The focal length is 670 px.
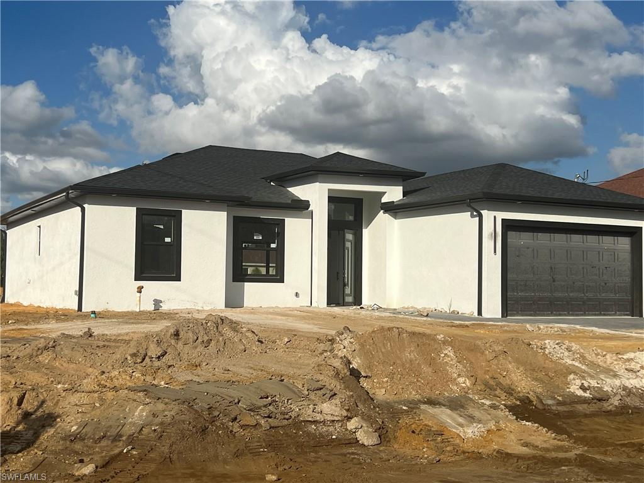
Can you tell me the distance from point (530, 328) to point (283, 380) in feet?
25.7

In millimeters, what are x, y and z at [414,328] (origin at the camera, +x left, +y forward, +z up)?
(-1930, 13852, -1812)

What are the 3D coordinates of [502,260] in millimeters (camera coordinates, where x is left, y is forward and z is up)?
(-4689, 17266, -481)

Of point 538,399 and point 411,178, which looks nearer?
point 538,399

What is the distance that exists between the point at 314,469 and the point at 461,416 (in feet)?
8.93

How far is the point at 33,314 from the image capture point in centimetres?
1578

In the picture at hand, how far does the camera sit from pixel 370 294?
2012 centimetres

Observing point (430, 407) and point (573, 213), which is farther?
point (573, 213)

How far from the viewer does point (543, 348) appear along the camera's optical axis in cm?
1090

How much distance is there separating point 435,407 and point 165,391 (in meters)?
3.37

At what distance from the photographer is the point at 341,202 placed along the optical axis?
20.4m

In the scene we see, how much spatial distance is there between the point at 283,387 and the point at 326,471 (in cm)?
207

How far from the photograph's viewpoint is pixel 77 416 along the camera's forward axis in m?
6.75

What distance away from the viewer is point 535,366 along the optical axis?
33.6 feet

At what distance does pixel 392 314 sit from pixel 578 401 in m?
7.93

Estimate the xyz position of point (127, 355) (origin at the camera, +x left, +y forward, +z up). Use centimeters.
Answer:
(255, 873, -150)

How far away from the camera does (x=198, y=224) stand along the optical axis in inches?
688

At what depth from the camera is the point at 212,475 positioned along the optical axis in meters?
5.81

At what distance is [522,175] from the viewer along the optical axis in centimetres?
1984

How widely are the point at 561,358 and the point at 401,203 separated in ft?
30.0

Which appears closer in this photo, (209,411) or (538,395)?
(209,411)

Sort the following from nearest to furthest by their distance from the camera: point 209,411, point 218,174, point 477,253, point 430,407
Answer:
point 209,411, point 430,407, point 477,253, point 218,174

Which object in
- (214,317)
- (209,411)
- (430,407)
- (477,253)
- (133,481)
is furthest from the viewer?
(477,253)
